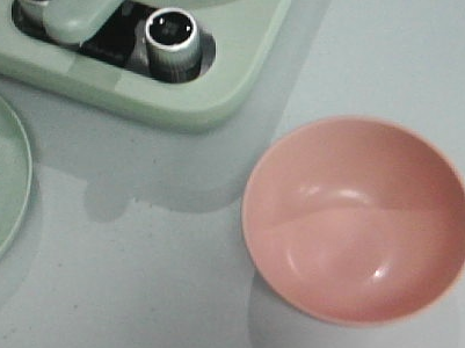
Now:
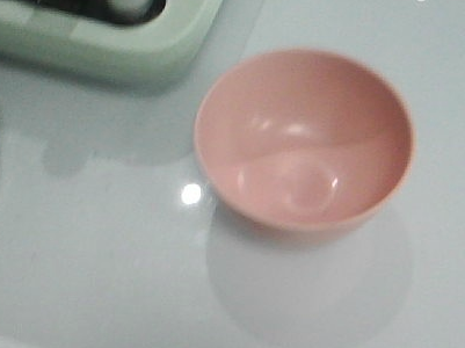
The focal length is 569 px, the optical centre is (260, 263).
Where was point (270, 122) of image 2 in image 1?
[320, 187]
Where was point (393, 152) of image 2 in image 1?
[445, 231]
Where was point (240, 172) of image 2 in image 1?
[284, 243]
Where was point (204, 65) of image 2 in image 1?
[253, 99]
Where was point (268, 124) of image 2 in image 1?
[317, 190]
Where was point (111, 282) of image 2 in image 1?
[147, 344]
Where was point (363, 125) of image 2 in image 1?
[416, 195]
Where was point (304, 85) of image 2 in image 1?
[359, 151]
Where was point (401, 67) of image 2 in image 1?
[464, 115]
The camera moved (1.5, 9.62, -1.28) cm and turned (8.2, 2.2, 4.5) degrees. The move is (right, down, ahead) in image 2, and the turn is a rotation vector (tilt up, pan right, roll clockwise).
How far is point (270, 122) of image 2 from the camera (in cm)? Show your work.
Match in image 1: (320, 187)
Lens distortion: small
Without the rotation = (320, 187) rotated by (-8.2, -2.2, -4.5) degrees = (295, 265)
Disparity in y = 265 - 122 = 143 px
Pixels from centre = 265 - 263 = 2 px
Depth = (focal length * move down - pixels from centre * move ahead) / disparity = (569 * 9.62 - 2 * (-1.28)) / 143 = (5473.78 - (-2.56)) / 143 = 5476.34 / 143 = 38.3 cm
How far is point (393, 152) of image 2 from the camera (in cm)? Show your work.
Match in image 1: (445, 231)
Lens distortion: small
Without the rotation = (445, 231) rotated by (-8.2, -2.2, -4.5) degrees = (421, 299)
Disparity in y = 299 - 152 = 147 px
Pixels from centre = 299 - 263 = 36 px
Depth = (focal length * move down - pixels from centre * move ahead) / disparity = (569 * 9.62 - 36 * (-1.28)) / 147 = (5473.78 - (-46.08)) / 147 = 5519.86 / 147 = 37.6 cm
